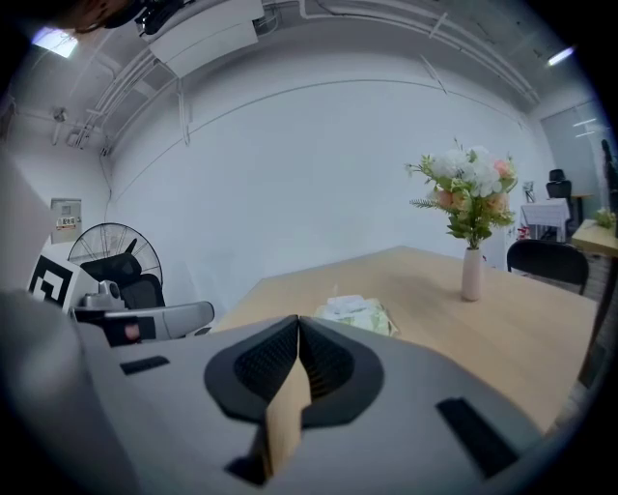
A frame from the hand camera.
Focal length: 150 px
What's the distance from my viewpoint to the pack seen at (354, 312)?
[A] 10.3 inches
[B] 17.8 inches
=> A
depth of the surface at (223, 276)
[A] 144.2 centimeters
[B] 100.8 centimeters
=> B
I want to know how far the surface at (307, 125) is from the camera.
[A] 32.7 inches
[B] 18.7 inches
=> A
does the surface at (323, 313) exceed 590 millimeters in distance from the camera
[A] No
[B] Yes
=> A
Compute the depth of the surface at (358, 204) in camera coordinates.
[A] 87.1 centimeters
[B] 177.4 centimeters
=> A
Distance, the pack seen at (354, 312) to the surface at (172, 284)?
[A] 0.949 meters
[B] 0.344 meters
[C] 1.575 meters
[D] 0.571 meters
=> C
